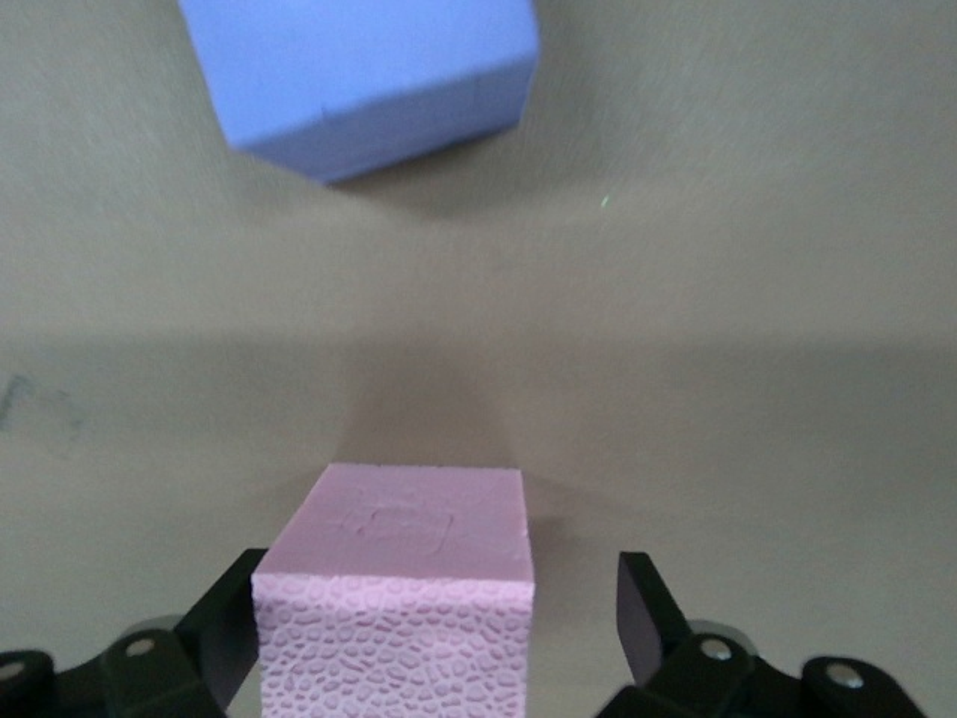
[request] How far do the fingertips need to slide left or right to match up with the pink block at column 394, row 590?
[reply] 0.3 inches to the left
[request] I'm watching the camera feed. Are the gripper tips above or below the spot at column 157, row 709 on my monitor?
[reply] above
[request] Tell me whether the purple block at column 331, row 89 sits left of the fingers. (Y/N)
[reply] Y
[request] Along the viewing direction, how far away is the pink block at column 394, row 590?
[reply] 4.7 inches
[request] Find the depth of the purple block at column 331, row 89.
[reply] 4.0 inches
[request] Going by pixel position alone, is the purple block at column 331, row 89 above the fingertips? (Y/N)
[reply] Y
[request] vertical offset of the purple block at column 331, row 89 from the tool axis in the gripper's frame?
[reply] 4.6 inches up
